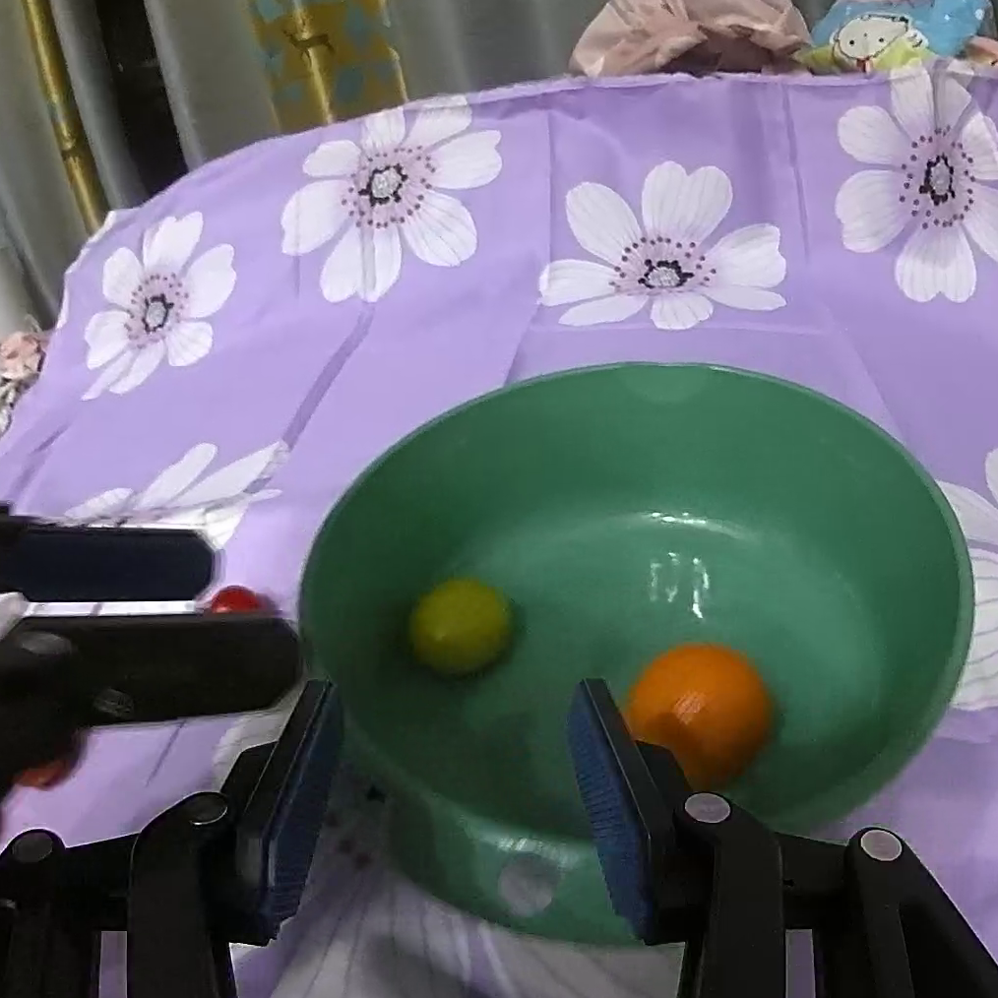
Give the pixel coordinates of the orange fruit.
column 700, row 700
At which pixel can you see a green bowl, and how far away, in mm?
column 660, row 412, 246 millimeters
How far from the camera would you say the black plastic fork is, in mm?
I can't see the black plastic fork here.
